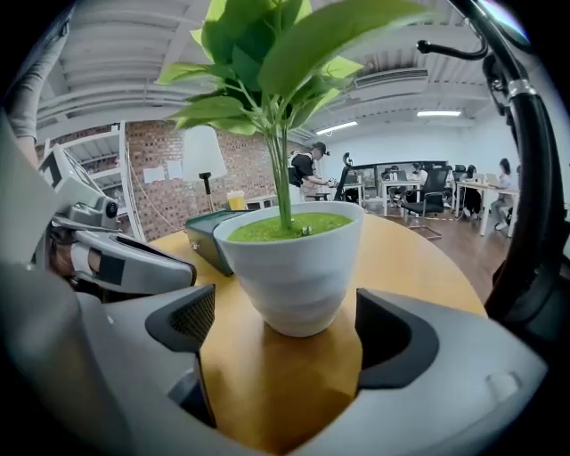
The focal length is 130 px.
Distance from camera to the spot at pixel (280, 275): does it exceed 0.032 m?
Answer: yes
Say whether the white ribbed pot at (295, 264) is located less than 0.1 m from the camera that shot this.
Answer: yes
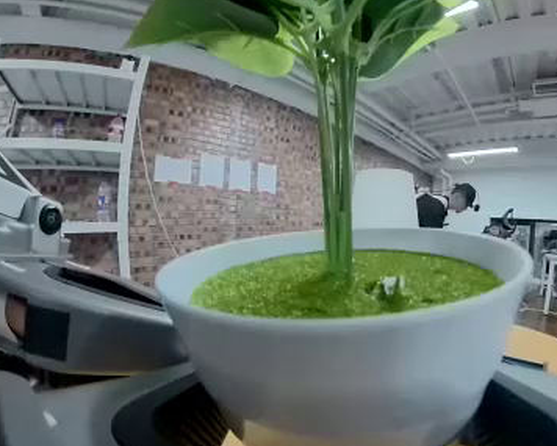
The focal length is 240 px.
Distance from camera to the spot at pixel (279, 219): does it exceed 1.2 m?
Answer: yes
Say whether the spot at pixel (237, 215) is located less than 1 m from the camera that shot this.
Answer: no
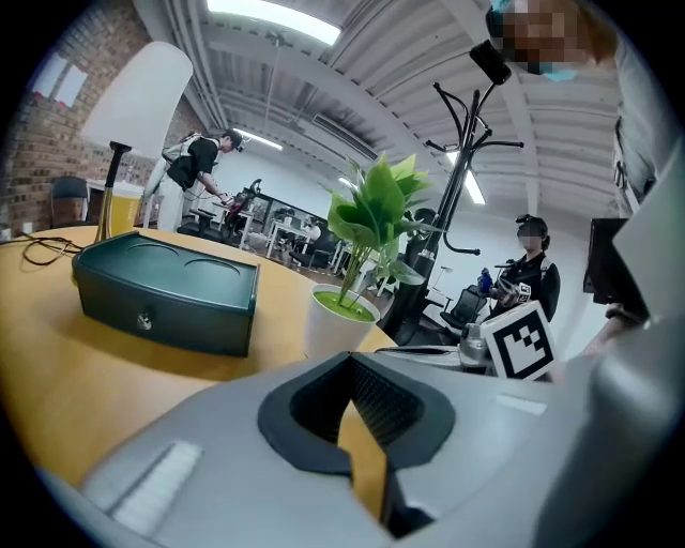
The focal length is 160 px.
Distance from camera to the spot at pixel (427, 256): does it exceed 0.3 m?
Answer: yes
Say whether the spot at pixel (430, 254) is located less than 0.8 m from the camera that shot this.
Answer: yes
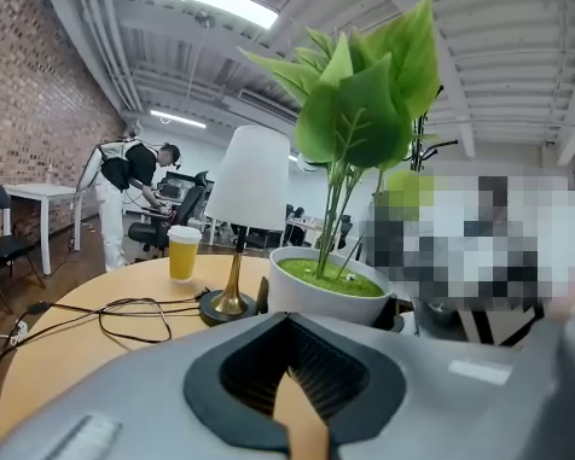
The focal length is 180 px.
Distance from camera to the yellow cup at (181, 251): does it exceed 0.6 m?
Answer: no
Say whether the spot at pixel (294, 215) is located less than 2 m from the camera that shot this.
Answer: no
